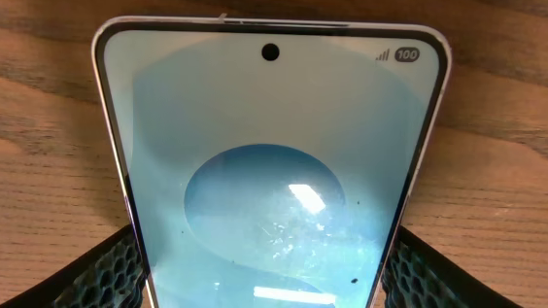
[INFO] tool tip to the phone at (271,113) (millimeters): 48
